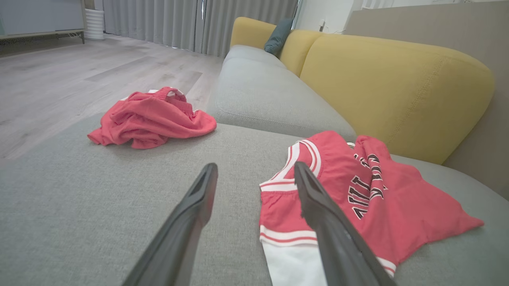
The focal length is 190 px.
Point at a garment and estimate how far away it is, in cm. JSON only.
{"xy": [151, 117], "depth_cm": 28.7}
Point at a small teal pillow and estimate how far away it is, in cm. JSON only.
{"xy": [274, 44], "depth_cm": 220.1}
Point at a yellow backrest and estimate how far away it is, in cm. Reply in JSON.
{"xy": [408, 89], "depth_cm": 59.2}
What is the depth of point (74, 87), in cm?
123.9
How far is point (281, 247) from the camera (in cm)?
20.5
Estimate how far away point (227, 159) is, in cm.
31.9
